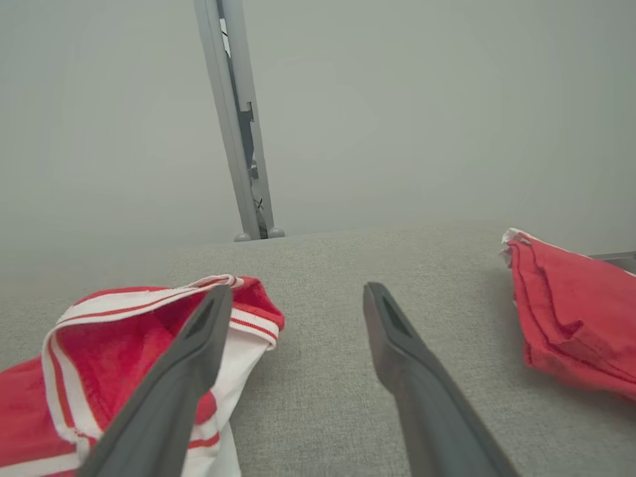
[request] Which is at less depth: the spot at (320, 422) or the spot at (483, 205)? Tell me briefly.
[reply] Should be the spot at (320, 422).
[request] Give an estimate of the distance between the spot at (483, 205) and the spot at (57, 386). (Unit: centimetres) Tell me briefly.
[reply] roughly 79.8 cm
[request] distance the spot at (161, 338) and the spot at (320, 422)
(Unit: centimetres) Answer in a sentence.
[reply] I get 10.9 cm.
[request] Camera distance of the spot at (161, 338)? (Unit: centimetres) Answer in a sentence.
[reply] The depth is 17.6 cm.
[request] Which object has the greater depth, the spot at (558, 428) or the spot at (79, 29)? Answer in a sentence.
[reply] It would be the spot at (79, 29).
